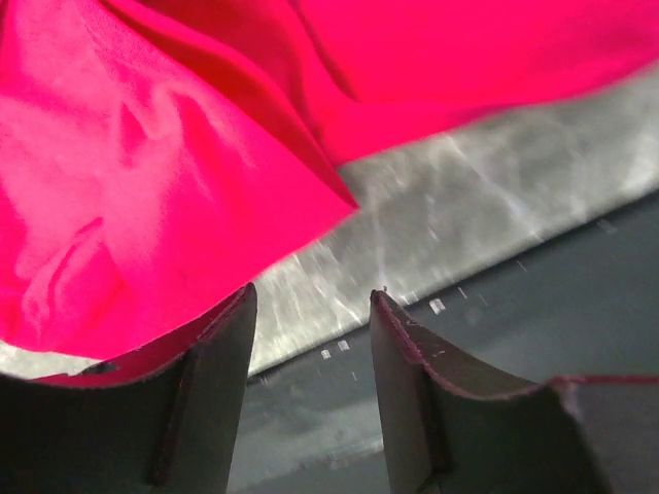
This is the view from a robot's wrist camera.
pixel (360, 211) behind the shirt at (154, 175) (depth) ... 0.03 m
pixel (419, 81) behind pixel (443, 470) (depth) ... 0.09 m
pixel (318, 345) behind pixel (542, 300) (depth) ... 0.03 m
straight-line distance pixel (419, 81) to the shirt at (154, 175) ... 0.11 m
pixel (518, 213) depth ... 0.17 m
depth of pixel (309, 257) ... 0.19 m
